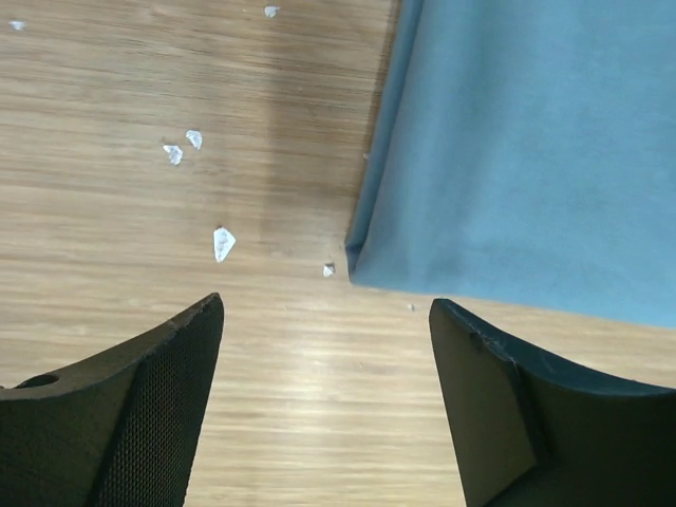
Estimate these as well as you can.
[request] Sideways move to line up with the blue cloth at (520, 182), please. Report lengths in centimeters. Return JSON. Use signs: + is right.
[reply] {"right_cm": 7.5}
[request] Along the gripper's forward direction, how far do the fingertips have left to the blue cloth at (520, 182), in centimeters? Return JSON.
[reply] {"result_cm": 4.4}
